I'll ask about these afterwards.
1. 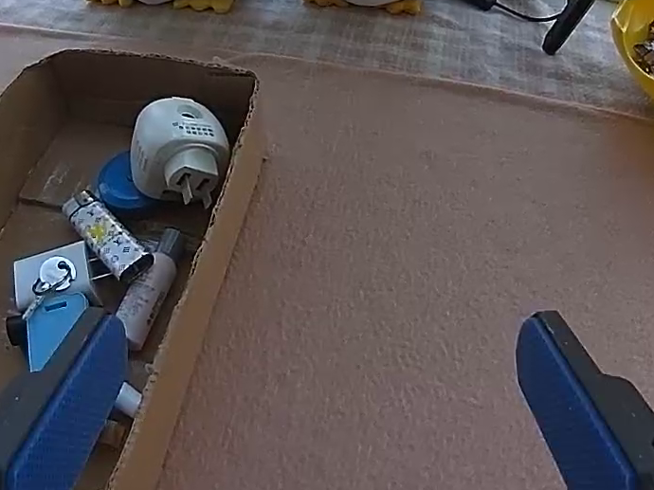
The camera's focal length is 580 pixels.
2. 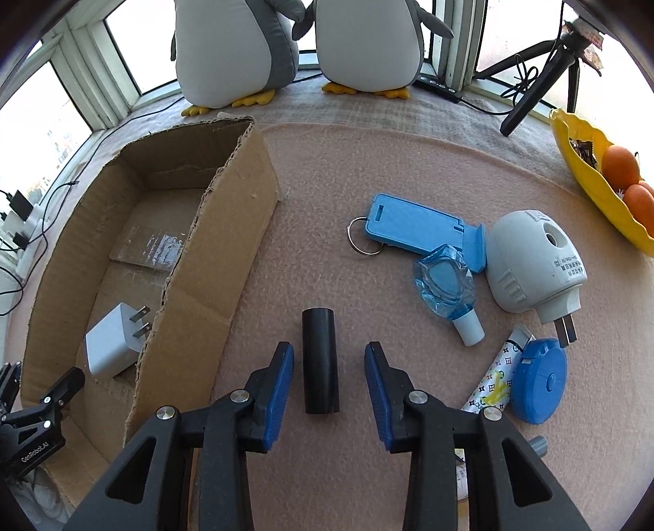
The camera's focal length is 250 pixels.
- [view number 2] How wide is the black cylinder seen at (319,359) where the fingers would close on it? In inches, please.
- 0.6 in
